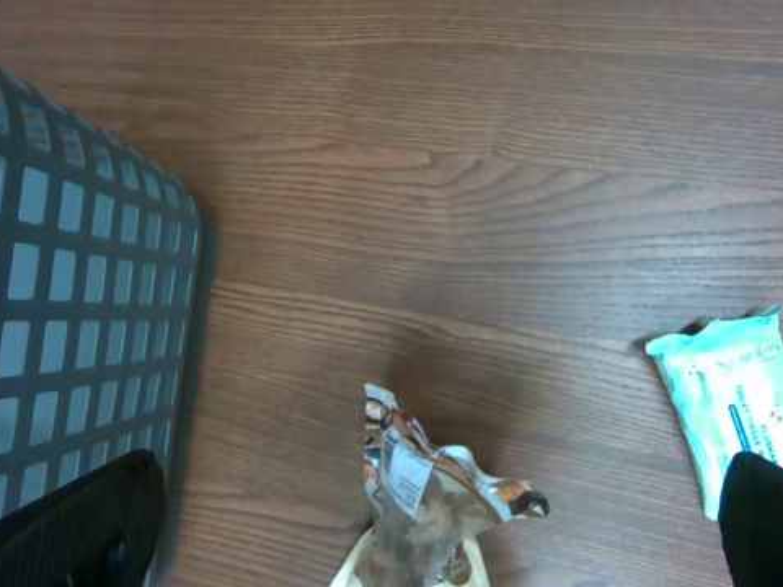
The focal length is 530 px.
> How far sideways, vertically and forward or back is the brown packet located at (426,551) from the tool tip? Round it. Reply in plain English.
I can touch the brown packet located at (426,551) with my fingertips by moving 0 cm left, 20 cm down and 14 cm forward.
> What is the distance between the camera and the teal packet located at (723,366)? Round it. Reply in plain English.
The depth of the teal packet located at (723,366) is 33 cm.
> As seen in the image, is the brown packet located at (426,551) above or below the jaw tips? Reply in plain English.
The brown packet located at (426,551) appears below the jaw tips in the image.
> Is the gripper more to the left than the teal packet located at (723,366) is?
yes
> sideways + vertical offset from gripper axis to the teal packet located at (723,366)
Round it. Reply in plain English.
Aligning the claw with the teal packet located at (723,366) in the tool frame takes 18 cm right and 11 cm down.
